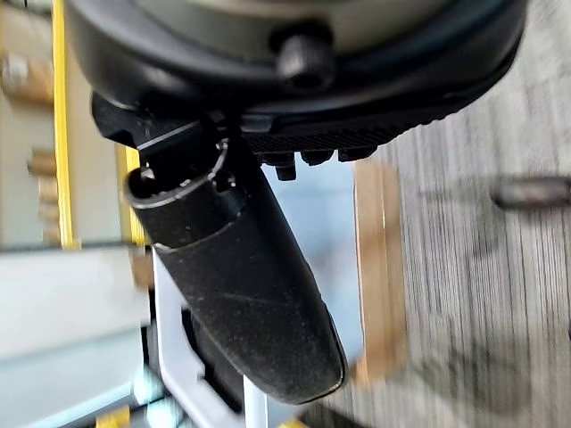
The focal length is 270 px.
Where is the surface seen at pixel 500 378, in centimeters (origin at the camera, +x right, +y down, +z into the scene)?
(39.6, 28.7, 49.0)

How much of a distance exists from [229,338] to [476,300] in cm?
59.6

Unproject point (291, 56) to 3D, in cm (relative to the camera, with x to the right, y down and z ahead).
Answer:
(0.1, -2.8, 4.5)

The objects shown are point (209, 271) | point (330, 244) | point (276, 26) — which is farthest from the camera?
point (330, 244)

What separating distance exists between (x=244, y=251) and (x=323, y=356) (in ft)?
0.142

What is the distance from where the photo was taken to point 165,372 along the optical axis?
590 millimetres

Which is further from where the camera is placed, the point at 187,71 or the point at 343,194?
the point at 343,194

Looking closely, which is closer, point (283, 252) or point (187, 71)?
point (187, 71)

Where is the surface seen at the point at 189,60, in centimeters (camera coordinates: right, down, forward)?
(-1.6, -2.8, 4.6)

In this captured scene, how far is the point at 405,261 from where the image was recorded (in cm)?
61.1

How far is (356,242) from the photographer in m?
0.528

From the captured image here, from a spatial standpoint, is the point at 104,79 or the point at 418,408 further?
the point at 418,408

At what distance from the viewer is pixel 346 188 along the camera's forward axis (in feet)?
1.703

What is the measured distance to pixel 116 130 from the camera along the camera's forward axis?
0.187 feet

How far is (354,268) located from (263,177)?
0.486 meters

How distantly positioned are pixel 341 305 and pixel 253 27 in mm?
491

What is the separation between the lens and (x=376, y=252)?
56.6 centimetres

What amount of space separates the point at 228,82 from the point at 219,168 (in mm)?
16

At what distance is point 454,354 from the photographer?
21.45 inches

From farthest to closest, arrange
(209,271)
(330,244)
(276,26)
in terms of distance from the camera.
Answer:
(330,244)
(209,271)
(276,26)

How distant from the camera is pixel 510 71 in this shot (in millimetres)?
463

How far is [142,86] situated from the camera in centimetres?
5.0

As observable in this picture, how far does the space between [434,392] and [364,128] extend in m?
0.708
